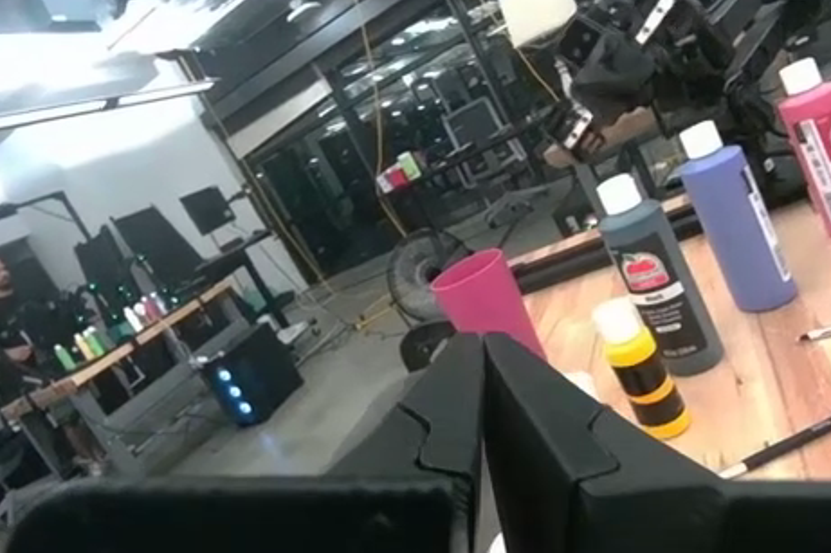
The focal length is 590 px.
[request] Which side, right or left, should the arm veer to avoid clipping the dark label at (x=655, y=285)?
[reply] Left.
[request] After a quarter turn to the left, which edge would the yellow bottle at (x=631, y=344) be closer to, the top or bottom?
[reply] Top.
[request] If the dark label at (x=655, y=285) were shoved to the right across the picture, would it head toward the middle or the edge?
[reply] The edge.
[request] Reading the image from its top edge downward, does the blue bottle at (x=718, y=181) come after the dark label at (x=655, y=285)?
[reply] No.
